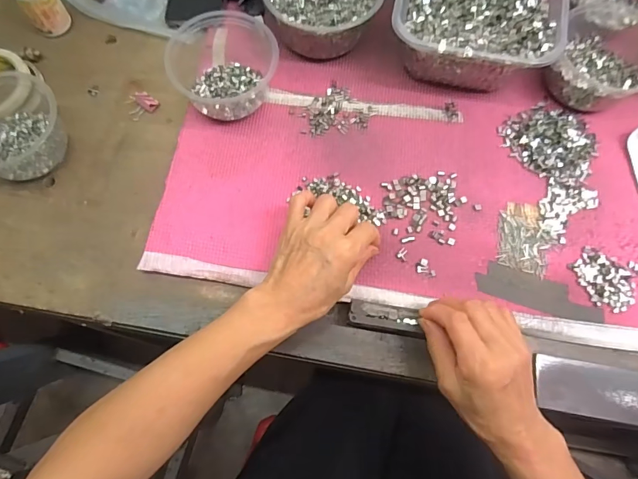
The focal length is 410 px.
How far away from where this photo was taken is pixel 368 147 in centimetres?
46.7

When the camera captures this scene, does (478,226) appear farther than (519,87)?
No

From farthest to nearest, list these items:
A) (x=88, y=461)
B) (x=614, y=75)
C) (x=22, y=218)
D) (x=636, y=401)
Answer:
(x=614, y=75)
(x=22, y=218)
(x=636, y=401)
(x=88, y=461)

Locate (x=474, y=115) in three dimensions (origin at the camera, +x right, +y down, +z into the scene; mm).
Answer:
(177, -140, 487)

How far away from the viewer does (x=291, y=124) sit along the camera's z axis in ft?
1.55

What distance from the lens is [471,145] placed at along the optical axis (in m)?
0.47

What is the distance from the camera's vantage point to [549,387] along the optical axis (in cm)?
38.9

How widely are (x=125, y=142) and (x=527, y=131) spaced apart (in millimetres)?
454

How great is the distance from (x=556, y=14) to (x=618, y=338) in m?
0.33

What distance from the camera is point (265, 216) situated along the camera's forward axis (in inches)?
17.13

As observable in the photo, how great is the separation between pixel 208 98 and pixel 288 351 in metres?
0.29

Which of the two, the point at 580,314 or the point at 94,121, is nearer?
the point at 580,314

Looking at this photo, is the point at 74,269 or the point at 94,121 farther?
the point at 94,121

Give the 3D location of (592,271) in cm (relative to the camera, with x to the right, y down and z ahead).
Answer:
(26.9, 3.3, 41.9)

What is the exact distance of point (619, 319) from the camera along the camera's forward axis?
1.328 ft

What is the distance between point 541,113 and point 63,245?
546 millimetres

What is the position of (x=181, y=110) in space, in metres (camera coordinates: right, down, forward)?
(-0.164, -0.151, 0.483)

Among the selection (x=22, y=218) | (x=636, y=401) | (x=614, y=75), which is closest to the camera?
(x=636, y=401)

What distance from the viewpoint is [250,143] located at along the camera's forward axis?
18.28 inches

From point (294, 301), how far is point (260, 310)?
1.15 inches

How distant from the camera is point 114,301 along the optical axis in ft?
1.33

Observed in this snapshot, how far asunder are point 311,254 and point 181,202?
0.17 m

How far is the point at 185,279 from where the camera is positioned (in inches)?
16.32
